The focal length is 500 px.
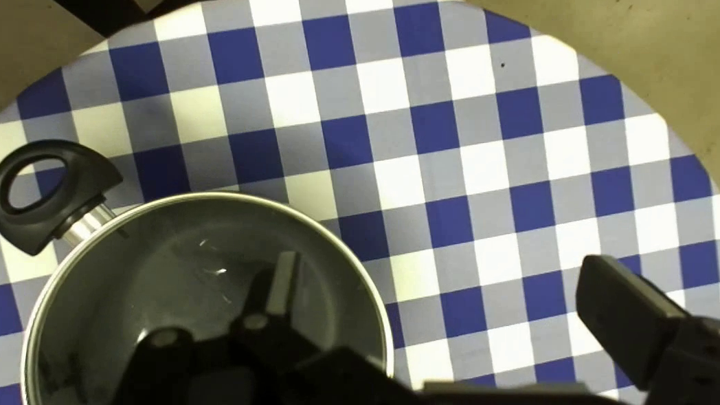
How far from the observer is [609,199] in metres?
0.487

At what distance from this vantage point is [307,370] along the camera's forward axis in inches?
3.60

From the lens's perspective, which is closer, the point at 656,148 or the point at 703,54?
the point at 656,148

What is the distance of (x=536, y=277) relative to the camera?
1.580ft

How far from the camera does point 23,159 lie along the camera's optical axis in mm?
304

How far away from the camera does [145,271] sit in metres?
0.406

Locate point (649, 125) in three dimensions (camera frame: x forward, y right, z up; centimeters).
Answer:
(48.7, 27.2, 7.2)

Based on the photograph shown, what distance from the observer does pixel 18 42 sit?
3.366ft

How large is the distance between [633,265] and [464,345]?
0.182 m

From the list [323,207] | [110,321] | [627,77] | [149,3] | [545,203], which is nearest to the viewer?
[110,321]

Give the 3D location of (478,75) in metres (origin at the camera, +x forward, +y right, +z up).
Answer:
(0.457, 0.106, 0.113)

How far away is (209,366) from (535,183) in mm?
420

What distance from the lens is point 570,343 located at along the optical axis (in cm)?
49.1

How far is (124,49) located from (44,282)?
0.676 ft

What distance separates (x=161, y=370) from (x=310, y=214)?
0.349 meters

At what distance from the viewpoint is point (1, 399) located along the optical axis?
1.372 ft

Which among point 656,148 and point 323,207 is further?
point 656,148

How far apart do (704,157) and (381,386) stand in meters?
1.498

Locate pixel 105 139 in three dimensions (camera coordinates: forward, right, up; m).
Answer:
(0.413, -0.212, 0.052)

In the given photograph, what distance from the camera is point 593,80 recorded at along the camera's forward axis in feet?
1.558

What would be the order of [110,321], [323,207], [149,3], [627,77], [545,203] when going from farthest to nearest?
[627,77], [149,3], [545,203], [323,207], [110,321]

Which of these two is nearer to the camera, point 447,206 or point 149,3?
point 447,206
